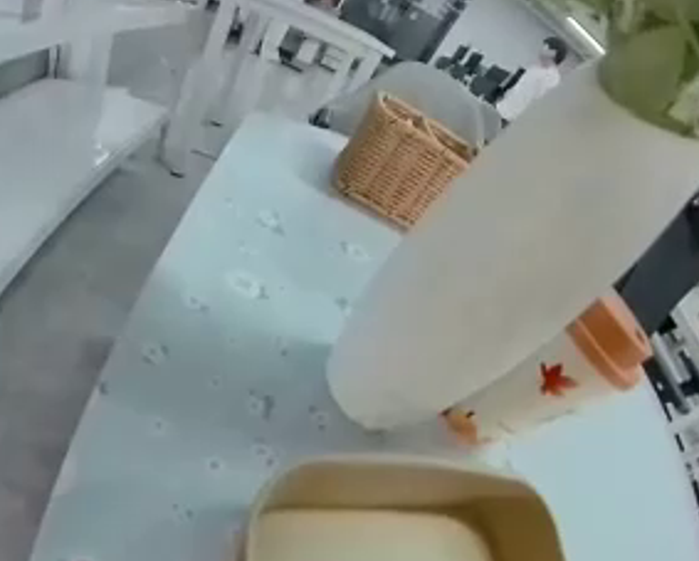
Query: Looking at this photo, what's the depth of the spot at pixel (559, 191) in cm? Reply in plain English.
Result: Around 12.1 cm.
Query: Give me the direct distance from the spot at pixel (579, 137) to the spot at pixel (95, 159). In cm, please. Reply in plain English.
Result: It's about 138.2 cm.
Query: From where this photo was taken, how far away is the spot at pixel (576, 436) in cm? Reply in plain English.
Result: Depth: 33.9 cm.
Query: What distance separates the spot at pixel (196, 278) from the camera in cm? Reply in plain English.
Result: It's 20.4 cm away.
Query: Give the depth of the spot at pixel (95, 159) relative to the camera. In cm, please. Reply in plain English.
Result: It's about 111.2 cm away.
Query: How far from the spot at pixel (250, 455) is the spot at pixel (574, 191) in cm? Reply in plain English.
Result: I get 15.9 cm.
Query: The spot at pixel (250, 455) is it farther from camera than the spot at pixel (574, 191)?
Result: Yep
